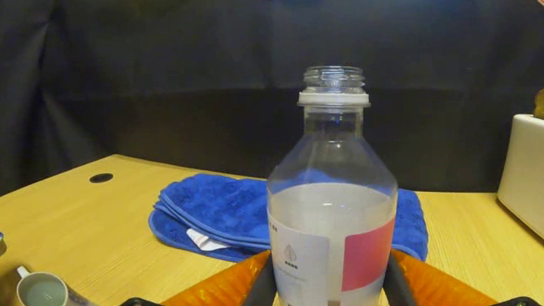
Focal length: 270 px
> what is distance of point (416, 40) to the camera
0.323 metres
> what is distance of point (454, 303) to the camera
0.069 metres
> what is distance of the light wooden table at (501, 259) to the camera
0.191 metres
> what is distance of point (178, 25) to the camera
0.457 metres
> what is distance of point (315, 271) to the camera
0.095 metres
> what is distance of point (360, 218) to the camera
0.089 metres
